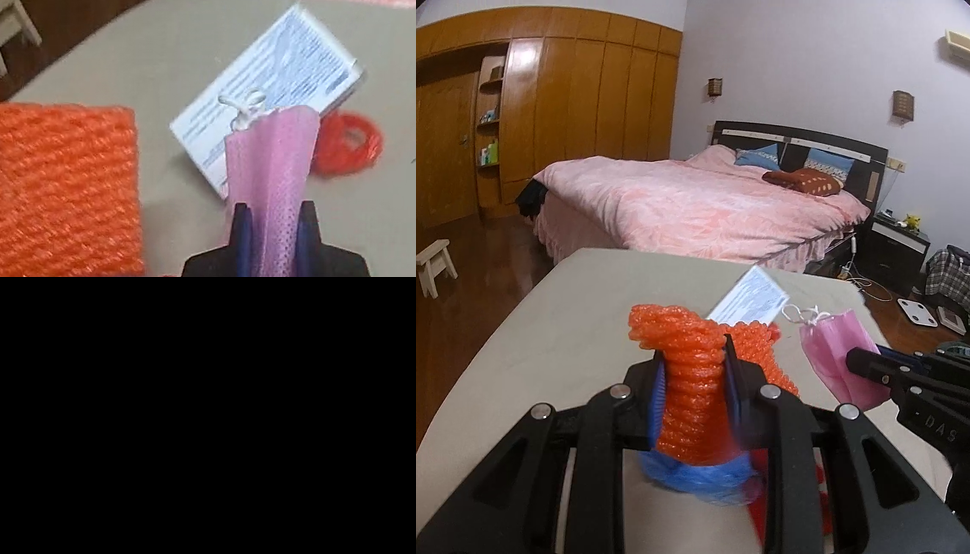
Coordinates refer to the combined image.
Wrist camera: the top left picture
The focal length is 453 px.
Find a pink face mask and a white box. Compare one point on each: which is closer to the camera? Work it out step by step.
Pink face mask: pixel (274, 180), depth: about 11.6 cm
White box: pixel (266, 92), depth: about 24.3 cm
Compare the depths: 11.6 < 24.3
Answer: pink face mask
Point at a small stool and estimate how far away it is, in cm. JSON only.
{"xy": [2, 27], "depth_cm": 160.4}
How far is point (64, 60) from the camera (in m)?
0.463
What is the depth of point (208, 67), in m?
0.397
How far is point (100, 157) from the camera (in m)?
0.153
